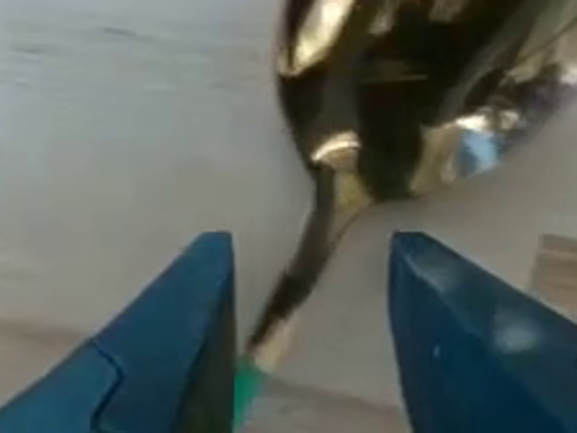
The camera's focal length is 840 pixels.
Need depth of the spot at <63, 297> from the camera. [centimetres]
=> 12.3 cm.
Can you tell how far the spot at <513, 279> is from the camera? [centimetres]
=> 12.2 cm.
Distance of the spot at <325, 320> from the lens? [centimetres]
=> 12.4 cm.
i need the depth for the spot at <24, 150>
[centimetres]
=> 11.6 cm.
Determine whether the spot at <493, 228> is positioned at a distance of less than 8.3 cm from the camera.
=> No.
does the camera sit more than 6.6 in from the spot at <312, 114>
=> No.
